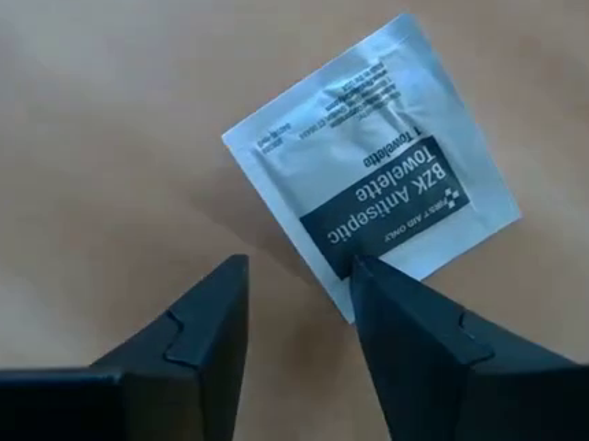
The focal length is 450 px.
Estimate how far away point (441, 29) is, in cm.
10.6
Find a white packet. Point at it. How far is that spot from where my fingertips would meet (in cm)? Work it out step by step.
Where the fingertips would meet: at (307, 272), depth: about 10.9 cm
White packet: at (360, 154), depth: about 9.8 cm
Forward = object depth - fingertip depth = 9.8 - 10.9 = -1.1 cm
Right of the fingertips: about 1.1 cm
Down from the fingertips: about -2.8 cm
Distance = sqrt(forward^2 + right^2 + down^2) = sqrt((-1.1)^2 + 1.1^2 + (-2.8)^2) = 3.2 cm
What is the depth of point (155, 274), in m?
0.117
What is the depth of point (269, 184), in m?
0.101
